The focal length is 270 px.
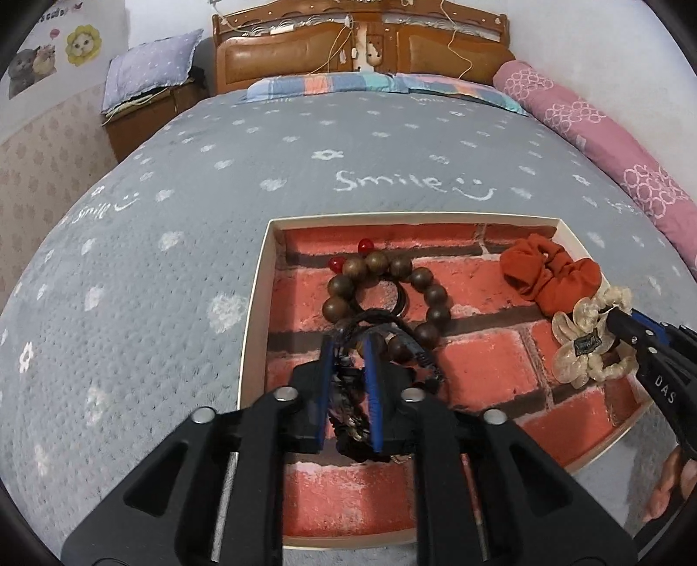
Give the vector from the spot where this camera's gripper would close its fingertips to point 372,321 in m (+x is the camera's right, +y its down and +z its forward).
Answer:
(0.015, -0.007, 0.039)

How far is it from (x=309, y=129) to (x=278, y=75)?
0.984 metres

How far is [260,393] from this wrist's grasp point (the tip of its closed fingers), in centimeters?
7.0

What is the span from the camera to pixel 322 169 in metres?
0.385

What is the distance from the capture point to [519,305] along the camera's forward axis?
20.6 centimetres

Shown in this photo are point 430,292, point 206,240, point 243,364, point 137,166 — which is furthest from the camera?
point 137,166

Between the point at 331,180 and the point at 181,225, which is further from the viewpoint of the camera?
the point at 331,180

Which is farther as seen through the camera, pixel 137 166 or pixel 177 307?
pixel 137 166

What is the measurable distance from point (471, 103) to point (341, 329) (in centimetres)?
117.6

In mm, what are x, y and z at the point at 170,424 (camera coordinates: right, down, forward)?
(-127, 105, 140)

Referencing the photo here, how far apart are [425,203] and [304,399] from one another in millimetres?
294

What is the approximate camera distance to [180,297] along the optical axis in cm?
21.8

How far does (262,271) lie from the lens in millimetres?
197

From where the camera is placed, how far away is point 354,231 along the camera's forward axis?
0.244m

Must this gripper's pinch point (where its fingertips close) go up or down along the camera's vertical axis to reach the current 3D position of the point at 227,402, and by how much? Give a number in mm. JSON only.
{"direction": "down", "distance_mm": 51}

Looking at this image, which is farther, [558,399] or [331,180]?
[331,180]

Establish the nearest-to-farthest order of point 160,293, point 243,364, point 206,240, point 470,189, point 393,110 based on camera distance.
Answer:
point 243,364
point 160,293
point 206,240
point 470,189
point 393,110

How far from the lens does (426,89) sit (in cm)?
91.9

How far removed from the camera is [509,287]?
0.718 feet

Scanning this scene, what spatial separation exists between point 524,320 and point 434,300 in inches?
3.55

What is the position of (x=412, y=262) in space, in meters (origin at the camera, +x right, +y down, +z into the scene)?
(0.058, -0.014, 0.240)

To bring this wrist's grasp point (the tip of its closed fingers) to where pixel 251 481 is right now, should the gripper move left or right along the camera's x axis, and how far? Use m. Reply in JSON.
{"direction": "left", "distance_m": 0.020}

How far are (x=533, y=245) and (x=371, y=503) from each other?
242mm

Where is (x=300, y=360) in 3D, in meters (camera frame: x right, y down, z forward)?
(-0.033, 0.057, 0.178)

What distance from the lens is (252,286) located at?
22.9 cm

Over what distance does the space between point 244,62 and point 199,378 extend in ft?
5.256

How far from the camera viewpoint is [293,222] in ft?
0.766
